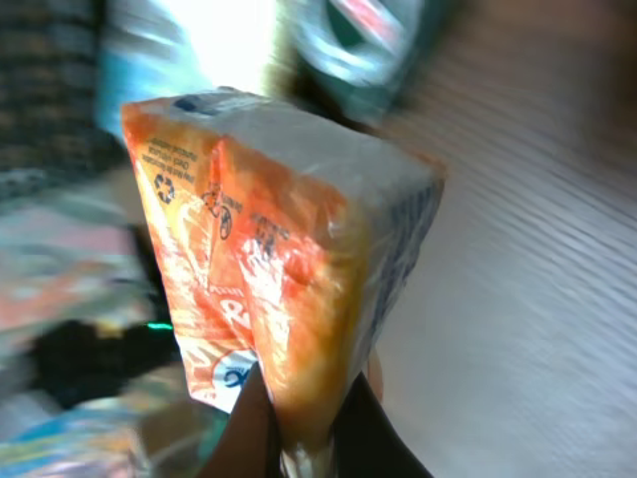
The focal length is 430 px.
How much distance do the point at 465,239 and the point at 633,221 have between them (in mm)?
55

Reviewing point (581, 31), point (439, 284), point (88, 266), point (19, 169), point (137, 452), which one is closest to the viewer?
point (581, 31)

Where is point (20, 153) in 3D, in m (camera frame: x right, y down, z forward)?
(-0.313, -0.090, 0.431)

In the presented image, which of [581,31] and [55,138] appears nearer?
[581,31]

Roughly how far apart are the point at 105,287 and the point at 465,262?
1.15 metres

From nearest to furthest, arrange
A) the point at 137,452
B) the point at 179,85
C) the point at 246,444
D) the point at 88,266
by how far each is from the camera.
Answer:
the point at 246,444 → the point at 179,85 → the point at 88,266 → the point at 137,452

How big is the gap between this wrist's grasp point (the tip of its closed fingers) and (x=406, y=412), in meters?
0.15

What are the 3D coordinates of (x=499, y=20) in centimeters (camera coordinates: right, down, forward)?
(5.6, -6.7, 13.5)

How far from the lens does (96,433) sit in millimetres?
1480

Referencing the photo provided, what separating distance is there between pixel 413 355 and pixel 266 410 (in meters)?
0.15

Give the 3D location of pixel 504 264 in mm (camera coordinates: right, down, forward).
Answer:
(66, 9, 156)

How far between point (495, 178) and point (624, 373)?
7.0 centimetres

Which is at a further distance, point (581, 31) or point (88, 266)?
point (88, 266)

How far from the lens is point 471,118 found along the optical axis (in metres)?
0.15

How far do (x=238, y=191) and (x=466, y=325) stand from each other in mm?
138

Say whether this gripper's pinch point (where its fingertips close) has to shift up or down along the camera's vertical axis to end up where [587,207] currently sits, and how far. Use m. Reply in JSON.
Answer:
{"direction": "up", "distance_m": 0.044}

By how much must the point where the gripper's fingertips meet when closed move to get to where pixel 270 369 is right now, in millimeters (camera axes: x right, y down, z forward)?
(-2, -13, -26)

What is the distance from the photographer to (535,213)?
142mm

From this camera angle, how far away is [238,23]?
19.2 cm

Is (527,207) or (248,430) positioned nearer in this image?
(248,430)

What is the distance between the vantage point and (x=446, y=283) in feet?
0.59

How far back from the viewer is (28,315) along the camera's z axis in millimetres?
1036

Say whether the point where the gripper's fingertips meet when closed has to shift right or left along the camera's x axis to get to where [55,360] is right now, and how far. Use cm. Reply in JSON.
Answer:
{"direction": "left", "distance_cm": 27.6}

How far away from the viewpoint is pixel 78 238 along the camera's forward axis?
3.367 feet

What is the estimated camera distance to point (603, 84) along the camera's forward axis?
118 millimetres

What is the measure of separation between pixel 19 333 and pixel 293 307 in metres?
1.26

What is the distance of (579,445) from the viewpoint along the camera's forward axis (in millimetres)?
151
